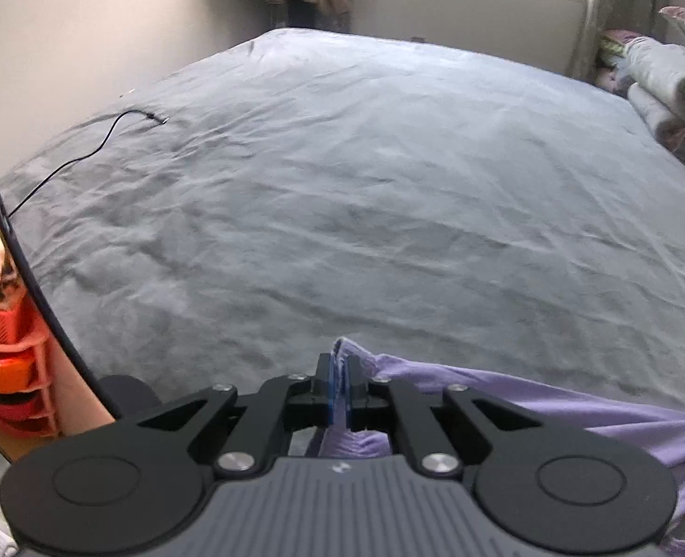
> Check whether the distance from the camera to the surface at column 114, row 418 is below 68 millimetres. Answer yes or no.
No.
> depth from camera for the surface at column 615, row 238
297 millimetres.
> Would you say the surface at column 407, row 271 sits under 110 millimetres away from the camera? Answer yes or no.
No.
> Depth reading at the surface at column 250, row 234?
295 millimetres.
> Give me the depth of the surface at column 299, row 74.
692 millimetres.
> Depth estimate for the surface at column 340, row 89, please.
595 millimetres.
> What's the distance from my viewpoint to the surface at column 371, row 13?
1787 millimetres.
